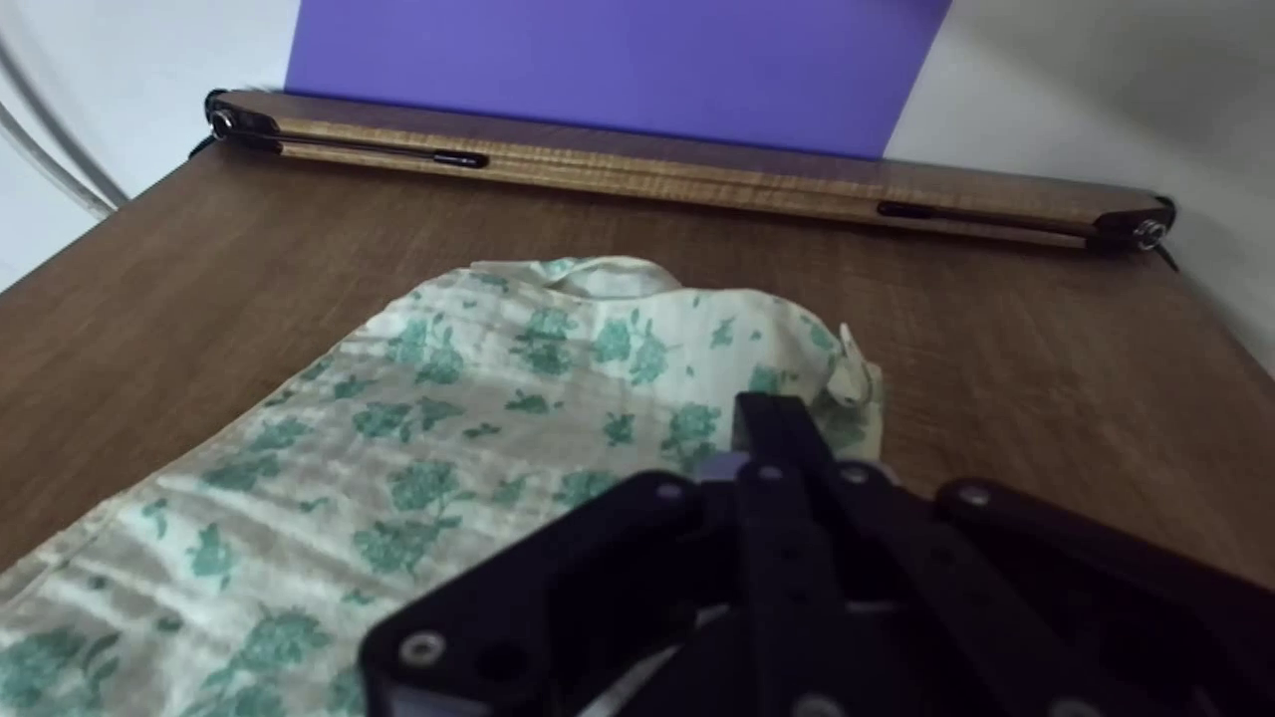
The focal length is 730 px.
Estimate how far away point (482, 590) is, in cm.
9.5
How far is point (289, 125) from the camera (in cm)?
28.7
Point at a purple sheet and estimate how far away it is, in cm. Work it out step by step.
Position in the image: (768, 73)
Opposite edges: (287, 79), (914, 79)
Apparent span = 914 − 287 = 627 px
True span ≈ 27.5 cm
Distance = focal length × true span ÷ apparent span = 730 × 27.5 ÷ 627 = 32.0 cm
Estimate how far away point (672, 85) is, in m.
0.318
